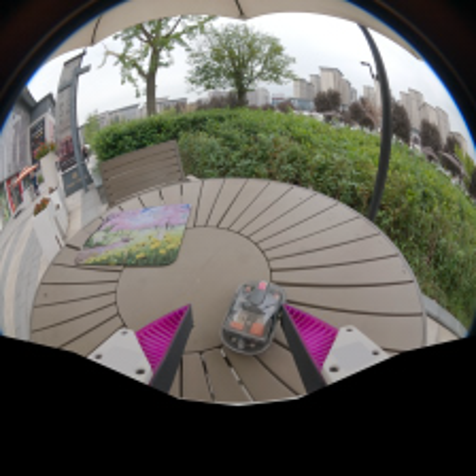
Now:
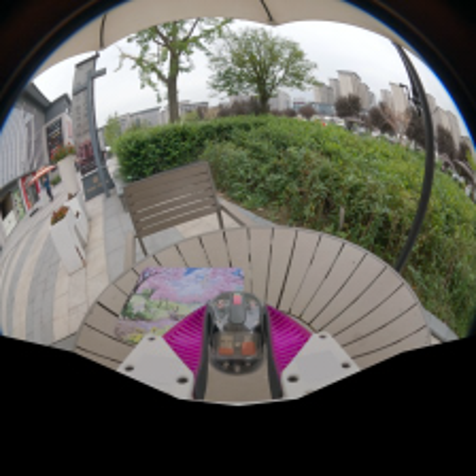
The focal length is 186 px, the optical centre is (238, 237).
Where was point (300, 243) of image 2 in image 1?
[250, 188]
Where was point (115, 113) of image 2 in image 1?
[95, 111]
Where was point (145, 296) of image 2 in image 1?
[105, 231]
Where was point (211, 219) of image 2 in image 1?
hidden
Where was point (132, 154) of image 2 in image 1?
[110, 146]
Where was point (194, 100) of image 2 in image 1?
[173, 97]
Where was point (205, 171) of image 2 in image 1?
[173, 148]
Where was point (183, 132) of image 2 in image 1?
[159, 125]
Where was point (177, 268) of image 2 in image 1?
[136, 209]
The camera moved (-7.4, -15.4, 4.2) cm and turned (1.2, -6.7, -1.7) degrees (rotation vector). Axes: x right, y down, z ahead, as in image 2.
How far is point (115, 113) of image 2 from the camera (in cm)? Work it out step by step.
In image 1: (95, 111)
Lens distortion: too large to triangulate
Depth ~ 320.8 cm
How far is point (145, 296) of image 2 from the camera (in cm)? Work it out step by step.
In image 1: (105, 231)
Lens distortion: too large to triangulate
Depth ~ 38.0 cm
